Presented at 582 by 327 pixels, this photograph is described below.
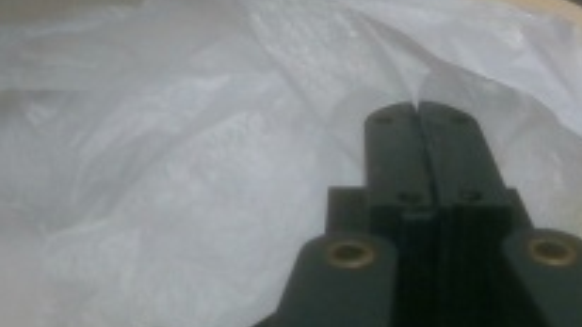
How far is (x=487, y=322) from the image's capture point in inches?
3.16

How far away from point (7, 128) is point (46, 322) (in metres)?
0.11

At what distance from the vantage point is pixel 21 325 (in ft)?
0.80

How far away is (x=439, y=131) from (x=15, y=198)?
23.2 cm

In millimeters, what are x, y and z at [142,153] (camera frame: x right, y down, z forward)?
(-69, -5, 300)

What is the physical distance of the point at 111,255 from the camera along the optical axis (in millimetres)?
266

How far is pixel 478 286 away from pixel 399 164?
2.2 centimetres

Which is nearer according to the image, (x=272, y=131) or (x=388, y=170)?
(x=388, y=170)

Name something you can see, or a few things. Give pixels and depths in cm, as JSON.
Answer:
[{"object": "bag", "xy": [114, 125], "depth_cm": 30.4}]

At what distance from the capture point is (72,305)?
250 millimetres

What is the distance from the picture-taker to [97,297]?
25.2 centimetres

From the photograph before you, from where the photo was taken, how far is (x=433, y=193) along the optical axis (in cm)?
8.4

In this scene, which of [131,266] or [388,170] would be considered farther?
[131,266]

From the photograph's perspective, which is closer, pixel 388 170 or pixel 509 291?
pixel 509 291

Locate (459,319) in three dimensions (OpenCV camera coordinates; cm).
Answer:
(2.2, 2.1, 8.1)

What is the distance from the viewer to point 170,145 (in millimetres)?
299

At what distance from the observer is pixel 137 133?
0.30m

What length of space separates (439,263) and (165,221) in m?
0.21
